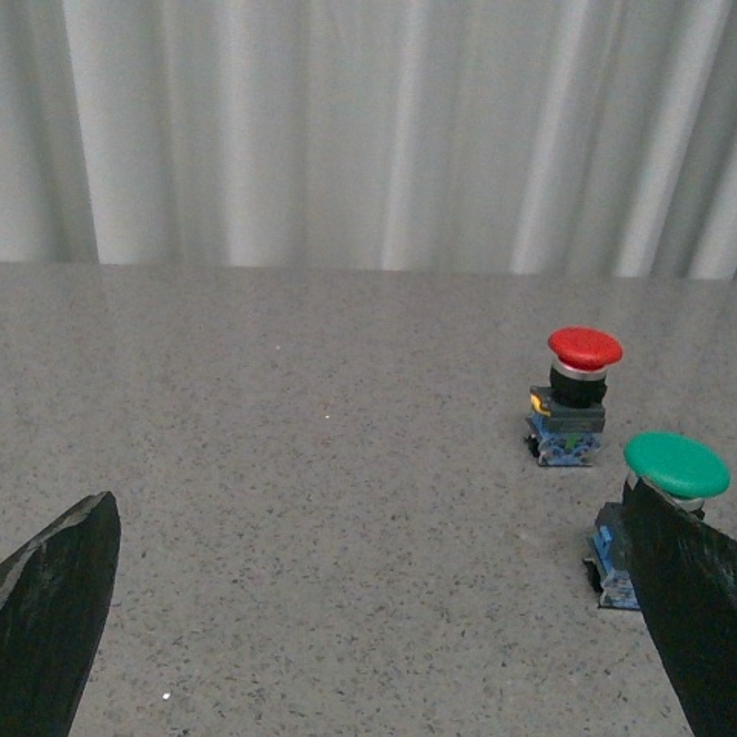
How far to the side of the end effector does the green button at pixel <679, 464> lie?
right by 142 mm
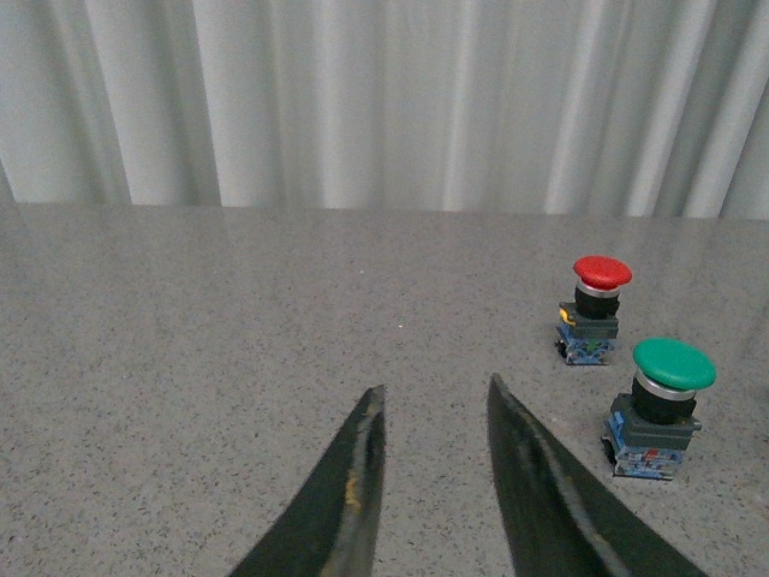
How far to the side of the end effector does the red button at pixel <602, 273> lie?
right by 139 mm
